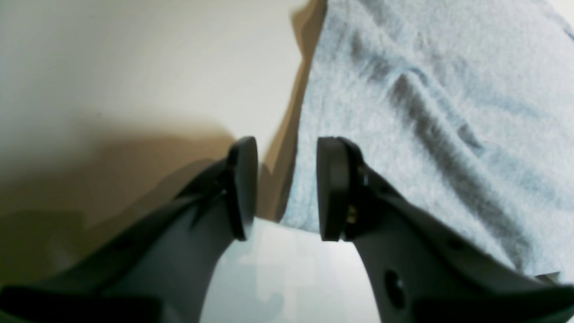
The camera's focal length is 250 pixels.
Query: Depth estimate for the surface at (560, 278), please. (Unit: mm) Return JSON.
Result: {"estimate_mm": 201}
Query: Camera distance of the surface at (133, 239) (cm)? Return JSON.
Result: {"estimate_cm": 6.1}
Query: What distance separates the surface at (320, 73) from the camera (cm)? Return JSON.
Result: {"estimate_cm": 17.1}
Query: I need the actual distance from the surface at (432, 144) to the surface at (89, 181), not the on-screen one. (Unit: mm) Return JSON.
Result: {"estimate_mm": 223}
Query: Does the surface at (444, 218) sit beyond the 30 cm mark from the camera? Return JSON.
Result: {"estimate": false}
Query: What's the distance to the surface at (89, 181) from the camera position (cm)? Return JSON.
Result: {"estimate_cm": 13.3}
